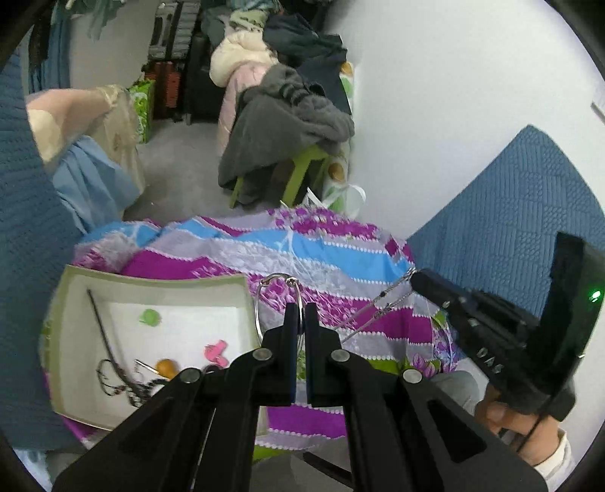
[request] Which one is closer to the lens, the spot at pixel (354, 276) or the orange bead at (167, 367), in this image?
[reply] The orange bead at (167, 367).
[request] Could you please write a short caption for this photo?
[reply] A black gripper works near a shallow box of small items while a hand holds another gripper on the right.
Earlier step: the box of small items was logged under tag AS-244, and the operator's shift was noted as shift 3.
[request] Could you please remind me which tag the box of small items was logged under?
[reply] The box of small items was logged under tag AS-244.
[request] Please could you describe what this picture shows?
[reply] It shows a black gripper over a colourful striped cloth, with a pale box of small items on the left, a hand holding a similar black device on the right, and a heap of clothes and some luggage in the background.
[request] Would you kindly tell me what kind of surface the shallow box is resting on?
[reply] It rests on a colourful striped and patterned fabric in purple, blue, grey and white.
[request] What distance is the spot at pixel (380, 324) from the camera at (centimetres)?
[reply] ~40.7 cm.
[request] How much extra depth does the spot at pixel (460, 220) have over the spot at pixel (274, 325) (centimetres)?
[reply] ~10.2 cm.
